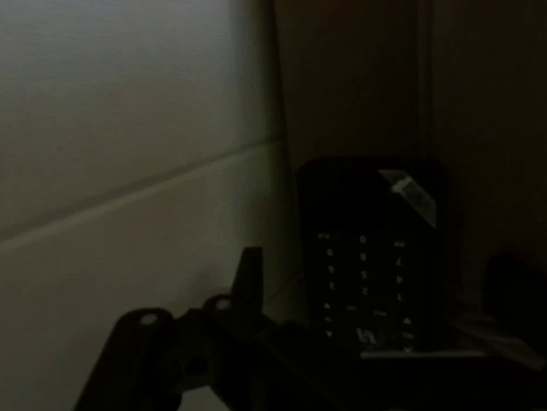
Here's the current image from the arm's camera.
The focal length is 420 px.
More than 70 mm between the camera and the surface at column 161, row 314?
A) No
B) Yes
B)
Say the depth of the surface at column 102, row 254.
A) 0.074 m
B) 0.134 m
B)
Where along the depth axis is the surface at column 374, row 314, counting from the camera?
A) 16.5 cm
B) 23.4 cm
A)
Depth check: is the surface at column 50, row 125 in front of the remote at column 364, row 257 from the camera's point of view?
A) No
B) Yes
B)
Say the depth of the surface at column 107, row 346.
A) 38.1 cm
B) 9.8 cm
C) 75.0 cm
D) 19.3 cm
B)
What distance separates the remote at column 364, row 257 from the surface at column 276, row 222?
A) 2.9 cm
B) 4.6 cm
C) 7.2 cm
C)
